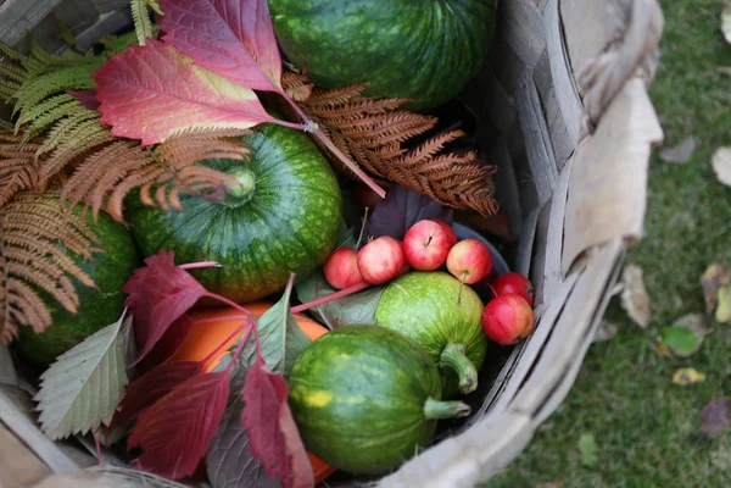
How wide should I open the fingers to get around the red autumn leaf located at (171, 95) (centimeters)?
~5.4 cm.
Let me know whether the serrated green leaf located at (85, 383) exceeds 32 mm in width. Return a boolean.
True
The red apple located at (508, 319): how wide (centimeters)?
~3.1 cm.
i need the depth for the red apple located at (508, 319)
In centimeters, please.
~61.5 cm.
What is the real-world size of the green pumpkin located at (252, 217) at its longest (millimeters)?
~123 mm.
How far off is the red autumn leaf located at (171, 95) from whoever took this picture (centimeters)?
~61.7 cm.
